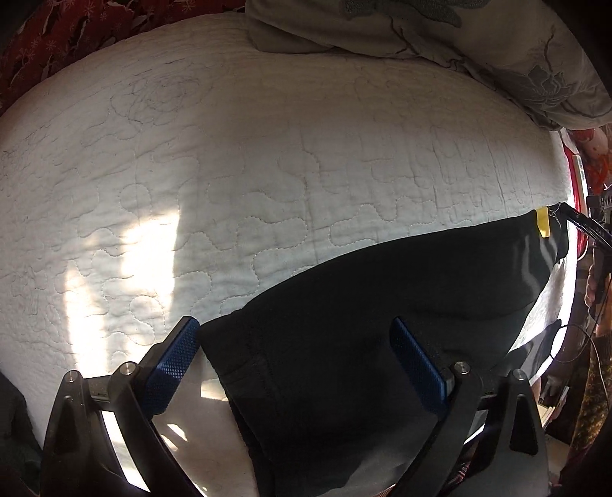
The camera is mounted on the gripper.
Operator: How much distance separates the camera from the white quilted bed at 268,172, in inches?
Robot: 4.3 inches
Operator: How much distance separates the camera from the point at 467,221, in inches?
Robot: 5.3 inches
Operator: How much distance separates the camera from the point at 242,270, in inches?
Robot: 4.2 inches
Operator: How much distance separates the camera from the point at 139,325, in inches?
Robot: 3.8 inches
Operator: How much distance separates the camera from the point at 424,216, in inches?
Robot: 5.0 inches
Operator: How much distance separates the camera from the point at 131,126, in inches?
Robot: 3.8 inches
